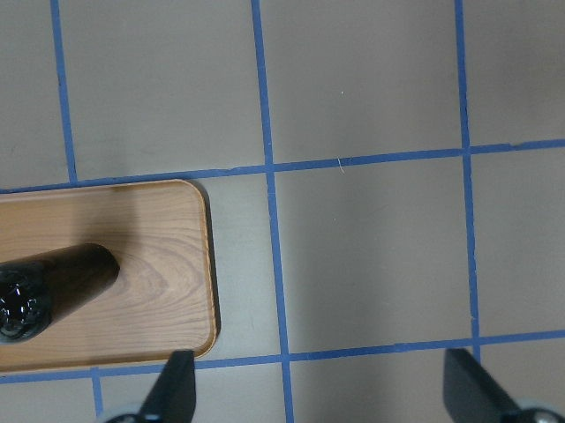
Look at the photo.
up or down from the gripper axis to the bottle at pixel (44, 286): down
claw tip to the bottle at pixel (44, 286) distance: 11.9 inches
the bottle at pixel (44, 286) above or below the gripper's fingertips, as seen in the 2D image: above
